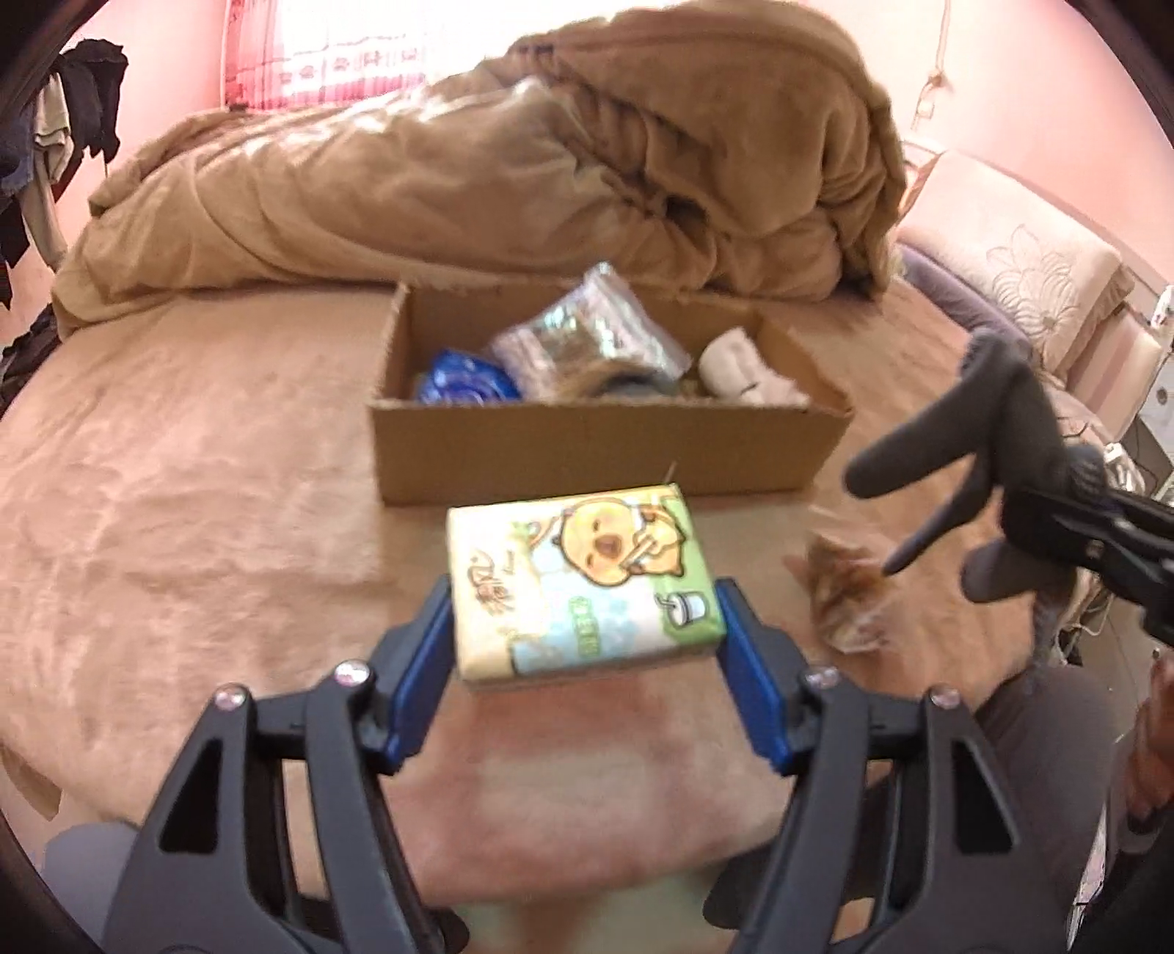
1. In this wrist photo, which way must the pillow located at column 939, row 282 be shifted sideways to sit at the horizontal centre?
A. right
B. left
B. left
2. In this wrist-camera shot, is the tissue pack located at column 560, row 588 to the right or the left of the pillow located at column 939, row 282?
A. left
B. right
A. left
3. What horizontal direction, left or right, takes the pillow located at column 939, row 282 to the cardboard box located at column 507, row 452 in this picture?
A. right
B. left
B. left
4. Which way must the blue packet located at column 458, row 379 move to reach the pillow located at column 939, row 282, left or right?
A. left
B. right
B. right
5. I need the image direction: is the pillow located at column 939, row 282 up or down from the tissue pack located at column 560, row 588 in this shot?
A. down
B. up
B. up
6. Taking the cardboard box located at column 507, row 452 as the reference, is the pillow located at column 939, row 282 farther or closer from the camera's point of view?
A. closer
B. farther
B. farther
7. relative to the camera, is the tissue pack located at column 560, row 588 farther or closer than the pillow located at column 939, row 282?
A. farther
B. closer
B. closer
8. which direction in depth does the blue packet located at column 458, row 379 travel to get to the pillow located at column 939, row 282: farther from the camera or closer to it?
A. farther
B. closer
A. farther
